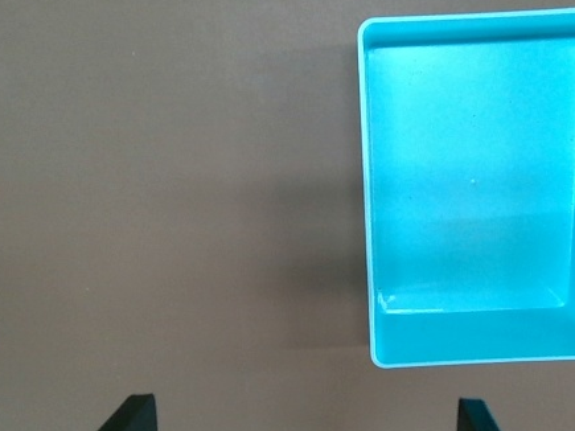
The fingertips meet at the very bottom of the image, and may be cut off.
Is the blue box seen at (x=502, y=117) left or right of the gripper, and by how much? It's 18 centimetres right.
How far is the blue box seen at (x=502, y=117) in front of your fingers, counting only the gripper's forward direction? About 39 centimetres, forward only.
